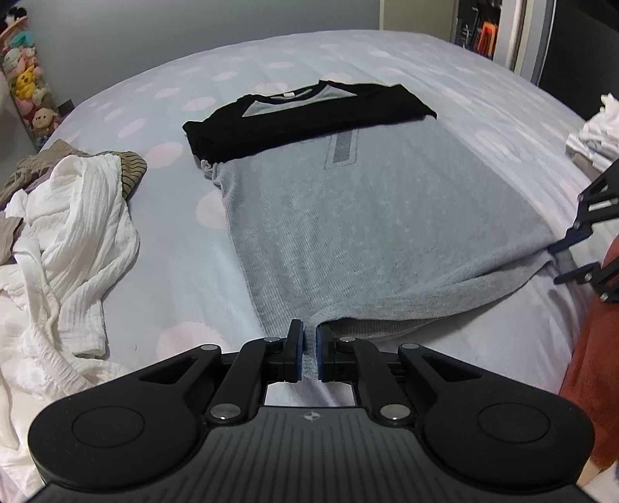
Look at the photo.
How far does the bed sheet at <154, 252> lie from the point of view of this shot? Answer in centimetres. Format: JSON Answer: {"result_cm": 26.3}
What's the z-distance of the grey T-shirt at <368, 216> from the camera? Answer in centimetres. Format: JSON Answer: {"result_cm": 27.7}
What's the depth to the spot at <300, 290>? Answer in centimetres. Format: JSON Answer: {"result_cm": 23.3}
